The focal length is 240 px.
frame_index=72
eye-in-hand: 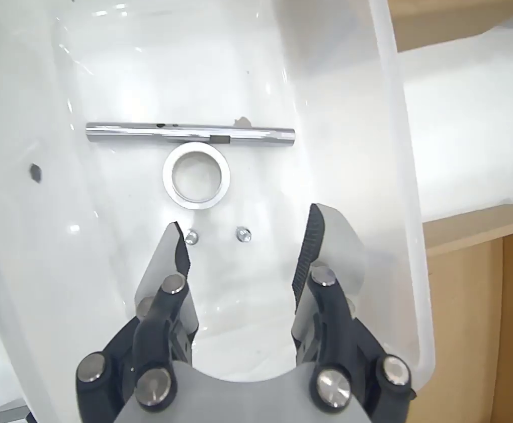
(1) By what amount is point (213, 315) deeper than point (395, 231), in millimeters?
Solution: 75
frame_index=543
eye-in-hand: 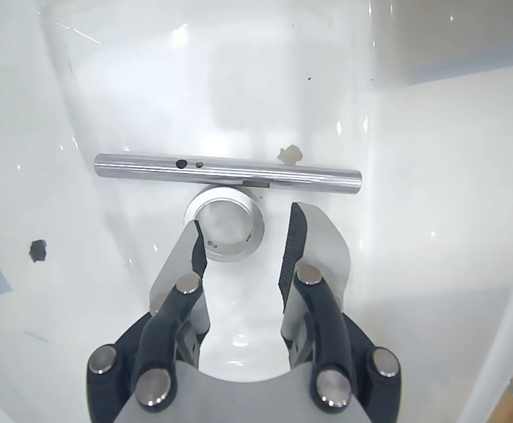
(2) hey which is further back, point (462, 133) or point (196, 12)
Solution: point (462, 133)
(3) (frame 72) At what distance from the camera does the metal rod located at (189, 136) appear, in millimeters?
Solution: 188
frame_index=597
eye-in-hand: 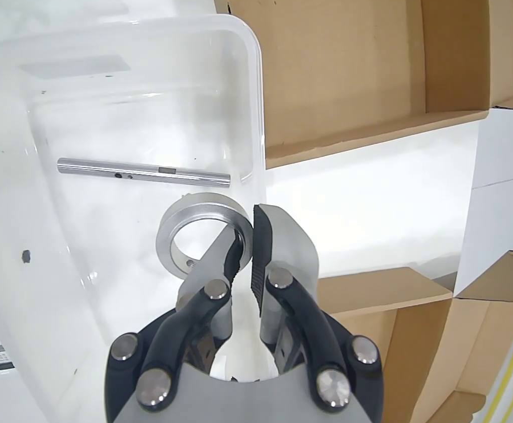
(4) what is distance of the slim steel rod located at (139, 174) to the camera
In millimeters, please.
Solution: 234
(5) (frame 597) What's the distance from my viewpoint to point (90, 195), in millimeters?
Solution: 232
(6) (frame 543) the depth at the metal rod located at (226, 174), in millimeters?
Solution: 149
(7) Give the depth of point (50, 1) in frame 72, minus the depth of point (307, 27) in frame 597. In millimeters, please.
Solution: -66
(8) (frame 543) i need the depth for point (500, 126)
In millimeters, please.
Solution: 146
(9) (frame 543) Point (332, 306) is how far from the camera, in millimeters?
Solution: 77
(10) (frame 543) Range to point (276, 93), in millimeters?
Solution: 139
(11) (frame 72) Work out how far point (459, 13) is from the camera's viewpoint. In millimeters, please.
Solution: 167
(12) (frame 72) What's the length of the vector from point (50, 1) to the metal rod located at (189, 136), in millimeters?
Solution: 145
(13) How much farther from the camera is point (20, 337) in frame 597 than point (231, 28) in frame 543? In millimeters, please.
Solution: 42
